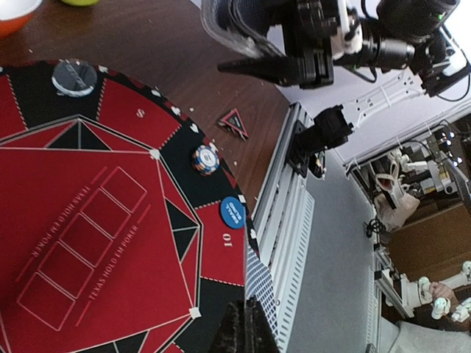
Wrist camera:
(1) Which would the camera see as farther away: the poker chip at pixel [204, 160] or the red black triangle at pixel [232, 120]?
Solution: The red black triangle
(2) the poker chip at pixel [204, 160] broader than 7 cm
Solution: Nope
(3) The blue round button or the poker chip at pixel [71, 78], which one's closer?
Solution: The poker chip
